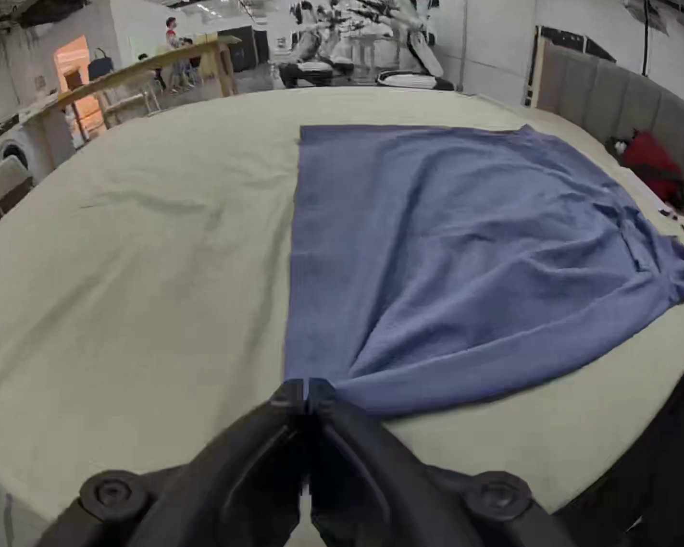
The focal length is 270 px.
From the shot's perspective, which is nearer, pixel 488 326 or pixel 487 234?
pixel 488 326

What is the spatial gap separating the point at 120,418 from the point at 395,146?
434mm

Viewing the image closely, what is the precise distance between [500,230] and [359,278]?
0.157 metres

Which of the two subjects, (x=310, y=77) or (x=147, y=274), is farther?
(x=310, y=77)

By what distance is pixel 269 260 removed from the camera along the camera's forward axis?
0.212 meters

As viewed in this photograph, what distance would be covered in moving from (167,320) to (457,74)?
3.862 metres

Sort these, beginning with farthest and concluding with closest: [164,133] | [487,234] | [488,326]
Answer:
[164,133]
[487,234]
[488,326]

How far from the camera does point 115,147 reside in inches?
20.43

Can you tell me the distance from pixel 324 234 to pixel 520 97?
3062mm

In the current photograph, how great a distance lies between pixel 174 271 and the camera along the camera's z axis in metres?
0.203

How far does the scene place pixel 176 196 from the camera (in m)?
0.291

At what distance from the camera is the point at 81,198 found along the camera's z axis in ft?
1.044

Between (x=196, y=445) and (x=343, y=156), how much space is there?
0.348 metres

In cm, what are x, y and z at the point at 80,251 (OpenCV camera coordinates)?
(-30.8, -2.3, 22.2)

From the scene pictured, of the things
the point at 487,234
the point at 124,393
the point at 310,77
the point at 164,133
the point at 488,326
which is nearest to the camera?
the point at 124,393

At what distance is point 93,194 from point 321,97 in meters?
0.643

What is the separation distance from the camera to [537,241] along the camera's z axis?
0.241 metres

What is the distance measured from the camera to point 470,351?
167 mm

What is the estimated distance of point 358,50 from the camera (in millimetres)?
3385

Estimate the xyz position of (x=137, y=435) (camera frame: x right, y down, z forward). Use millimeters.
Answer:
(-117, 100, 113)

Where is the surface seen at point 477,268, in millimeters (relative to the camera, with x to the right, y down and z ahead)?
(111, -3, 208)

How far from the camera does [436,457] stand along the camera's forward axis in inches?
5.01

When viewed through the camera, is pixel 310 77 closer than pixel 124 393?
No
